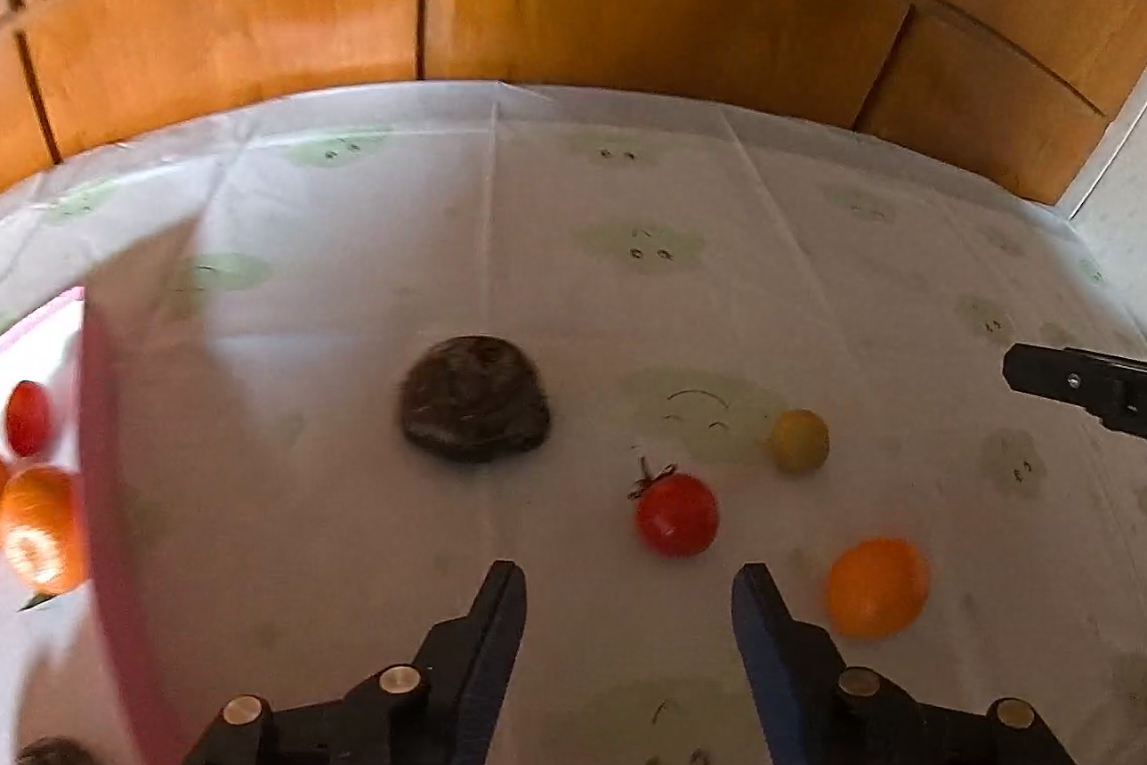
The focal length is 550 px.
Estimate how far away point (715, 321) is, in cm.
23.7
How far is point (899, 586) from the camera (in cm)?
15.1
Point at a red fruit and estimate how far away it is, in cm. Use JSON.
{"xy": [677, 515], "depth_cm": 15.9}
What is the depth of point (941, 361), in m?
0.264
